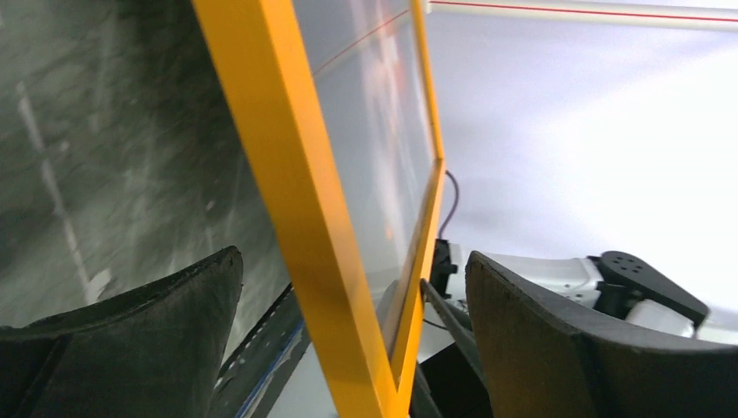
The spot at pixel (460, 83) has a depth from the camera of 27.2in.
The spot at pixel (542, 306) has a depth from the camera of 3.5in.
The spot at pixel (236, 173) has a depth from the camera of 10.1in.
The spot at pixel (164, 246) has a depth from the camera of 8.1in.
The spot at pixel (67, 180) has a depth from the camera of 5.8in.
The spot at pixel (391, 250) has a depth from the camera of 8.5in.
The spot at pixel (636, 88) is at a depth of 24.2in.
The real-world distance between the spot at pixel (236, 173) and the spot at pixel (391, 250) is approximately 4.8in.
